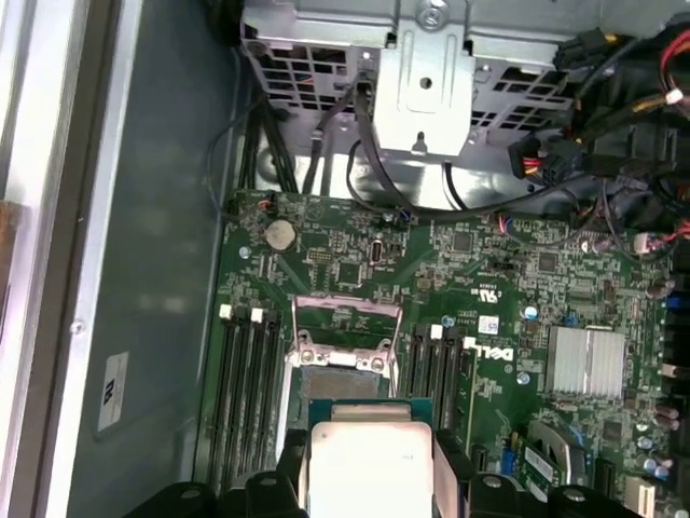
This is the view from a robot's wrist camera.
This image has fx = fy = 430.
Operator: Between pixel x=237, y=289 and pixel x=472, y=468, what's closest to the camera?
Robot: pixel x=472, y=468
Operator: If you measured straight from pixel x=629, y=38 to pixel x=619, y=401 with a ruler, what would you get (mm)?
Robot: 219 millimeters
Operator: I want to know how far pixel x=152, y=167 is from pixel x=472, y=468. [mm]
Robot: 165 millimeters
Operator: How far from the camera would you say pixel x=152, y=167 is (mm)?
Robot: 180 millimeters
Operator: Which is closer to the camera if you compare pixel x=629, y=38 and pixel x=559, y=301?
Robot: pixel x=629, y=38
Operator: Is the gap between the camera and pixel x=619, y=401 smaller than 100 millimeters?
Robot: no
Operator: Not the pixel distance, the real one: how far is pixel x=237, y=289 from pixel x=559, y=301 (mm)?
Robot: 217 millimeters
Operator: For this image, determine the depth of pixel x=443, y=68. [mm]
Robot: 213 millimeters
